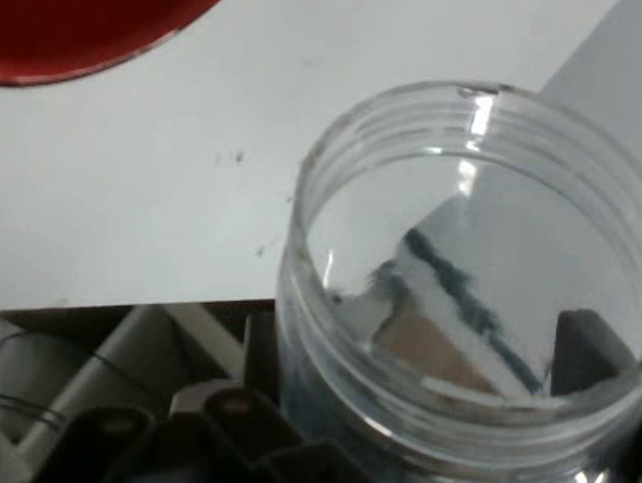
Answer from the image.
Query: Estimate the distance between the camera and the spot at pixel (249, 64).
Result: roughly 44.6 cm
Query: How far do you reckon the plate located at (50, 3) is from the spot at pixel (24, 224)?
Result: roughly 16.3 cm
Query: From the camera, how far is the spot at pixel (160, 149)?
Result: roughly 44.1 cm
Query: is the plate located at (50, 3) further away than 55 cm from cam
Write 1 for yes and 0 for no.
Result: 0
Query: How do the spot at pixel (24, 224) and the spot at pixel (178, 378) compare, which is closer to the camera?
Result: the spot at pixel (24, 224)
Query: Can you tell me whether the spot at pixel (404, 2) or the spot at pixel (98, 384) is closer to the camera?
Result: the spot at pixel (404, 2)
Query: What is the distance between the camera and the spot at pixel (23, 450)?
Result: roughly 138.5 cm
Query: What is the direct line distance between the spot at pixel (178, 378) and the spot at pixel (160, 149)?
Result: roughly 102.1 cm
